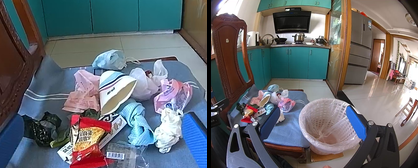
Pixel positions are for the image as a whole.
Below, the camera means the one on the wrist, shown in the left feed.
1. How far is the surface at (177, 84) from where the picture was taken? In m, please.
Roughly 0.376 m
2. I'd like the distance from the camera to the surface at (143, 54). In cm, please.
Roughly 148.1 cm
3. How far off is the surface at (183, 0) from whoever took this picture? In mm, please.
Roughly 1571 mm
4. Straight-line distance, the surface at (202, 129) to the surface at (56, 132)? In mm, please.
Roughly 296 mm
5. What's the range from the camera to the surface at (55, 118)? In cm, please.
Roughly 34.9 cm
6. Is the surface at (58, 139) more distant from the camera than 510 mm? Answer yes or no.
No
